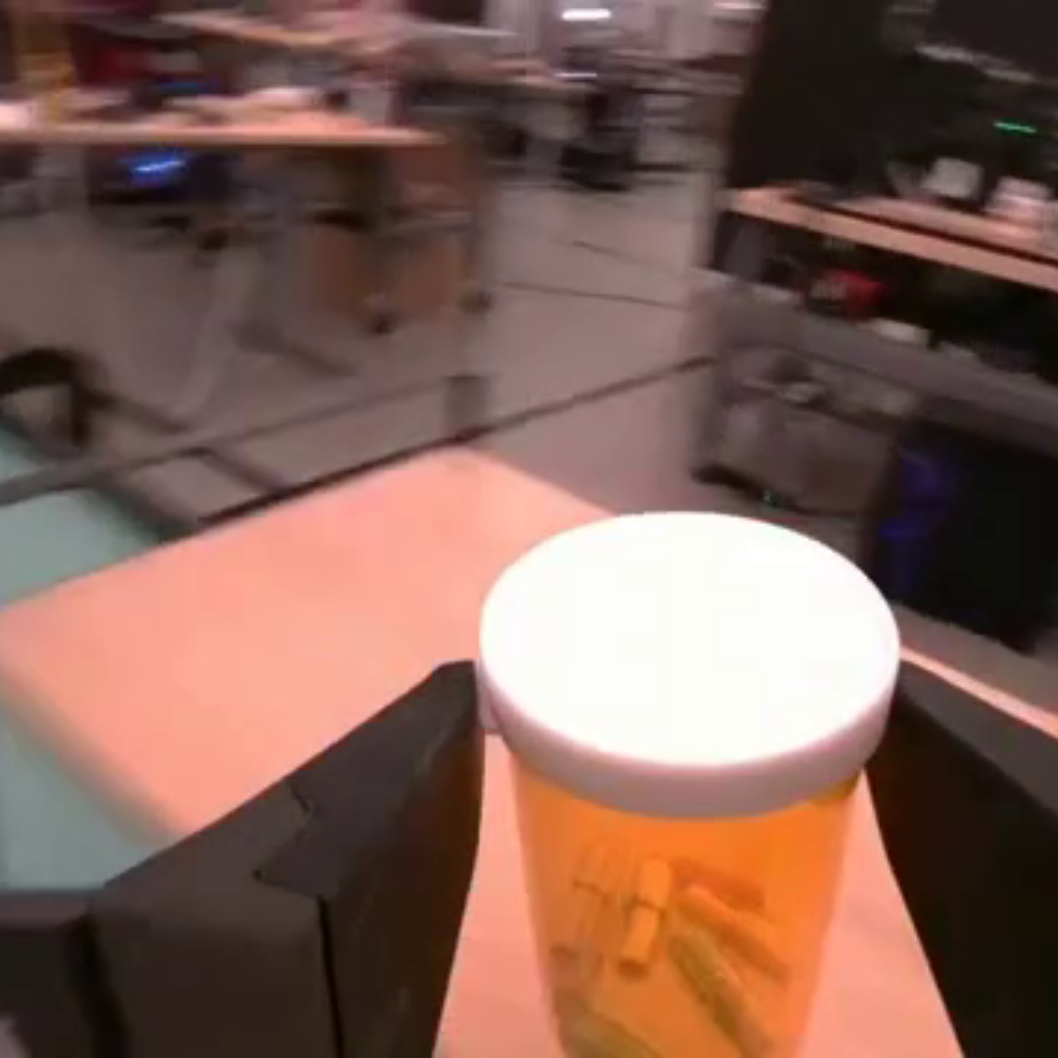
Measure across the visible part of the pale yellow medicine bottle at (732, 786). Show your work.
True size ≈ 3.4 cm
Opposite edges: (518, 786), (853, 786)
Size in the image = 853 − 518 = 335 px
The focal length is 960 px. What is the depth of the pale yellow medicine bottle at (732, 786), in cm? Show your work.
Depth = focal length × true size / size in the image = 960 × 3.4 / 335 = 9.7 cm
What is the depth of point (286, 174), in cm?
319.0
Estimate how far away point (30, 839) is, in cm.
35.9
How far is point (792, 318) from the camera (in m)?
2.755
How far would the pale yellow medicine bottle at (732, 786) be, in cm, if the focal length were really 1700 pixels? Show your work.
Depth = focal length × true size / size in the image = 1700 × 3.4 / 335 = 17.3 cm
